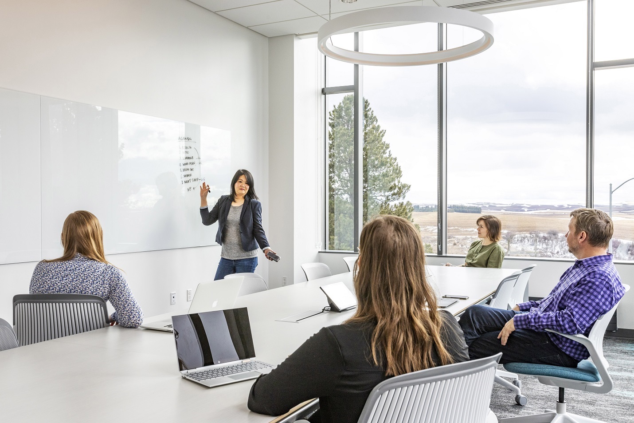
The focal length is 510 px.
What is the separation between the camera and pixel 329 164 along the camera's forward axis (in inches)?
278

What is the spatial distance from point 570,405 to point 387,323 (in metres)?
2.68

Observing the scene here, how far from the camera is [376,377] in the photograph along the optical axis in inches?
54.6

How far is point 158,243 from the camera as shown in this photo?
4887 millimetres

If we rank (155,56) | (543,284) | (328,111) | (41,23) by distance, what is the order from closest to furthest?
(41,23) → (155,56) → (543,284) → (328,111)

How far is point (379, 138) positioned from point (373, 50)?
116cm

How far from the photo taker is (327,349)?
1373 mm

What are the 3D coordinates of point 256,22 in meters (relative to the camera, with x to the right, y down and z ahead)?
(-0.69, -2.18, 5.95)

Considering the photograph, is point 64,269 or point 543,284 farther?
point 543,284

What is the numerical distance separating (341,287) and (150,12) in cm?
330

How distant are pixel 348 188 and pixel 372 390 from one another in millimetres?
5672

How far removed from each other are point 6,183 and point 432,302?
10.7ft

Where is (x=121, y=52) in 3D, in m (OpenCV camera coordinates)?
(-1.68, -1.37, 4.43)

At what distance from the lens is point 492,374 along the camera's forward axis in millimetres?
1491

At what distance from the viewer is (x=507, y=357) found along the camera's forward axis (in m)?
2.78

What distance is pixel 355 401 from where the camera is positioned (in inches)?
54.6

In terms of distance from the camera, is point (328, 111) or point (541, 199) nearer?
point (541, 199)

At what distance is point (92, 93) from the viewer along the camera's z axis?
13.7 ft

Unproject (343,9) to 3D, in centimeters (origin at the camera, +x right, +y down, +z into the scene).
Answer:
(29, -216, 550)

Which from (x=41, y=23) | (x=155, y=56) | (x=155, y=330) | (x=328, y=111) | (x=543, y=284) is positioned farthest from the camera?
(x=328, y=111)

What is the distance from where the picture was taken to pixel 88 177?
415cm

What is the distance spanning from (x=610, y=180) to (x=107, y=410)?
18.9ft

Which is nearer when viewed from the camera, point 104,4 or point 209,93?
point 104,4
